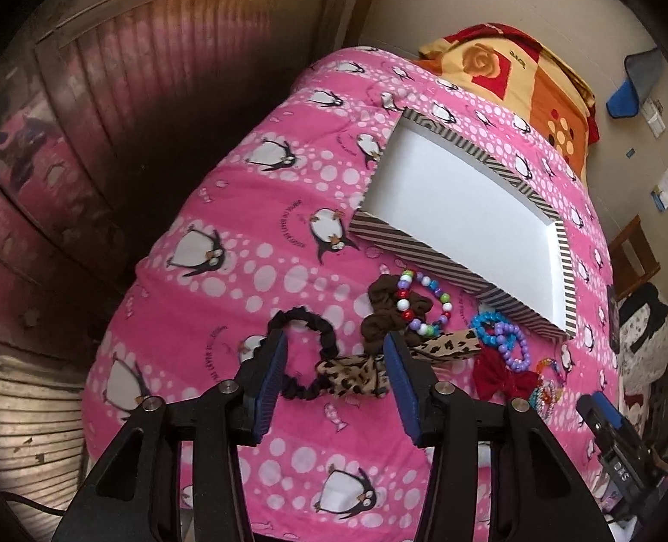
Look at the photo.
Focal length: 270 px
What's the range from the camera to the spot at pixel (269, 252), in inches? Roughly 8.7 inches.
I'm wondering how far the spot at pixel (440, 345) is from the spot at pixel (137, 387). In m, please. 0.243 metres
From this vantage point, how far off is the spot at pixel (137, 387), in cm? 14.7 centimetres.
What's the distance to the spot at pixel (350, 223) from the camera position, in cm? Looks like 23.3 centimetres.
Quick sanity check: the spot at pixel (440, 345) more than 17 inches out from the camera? no
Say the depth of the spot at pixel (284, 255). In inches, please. 8.7 inches.
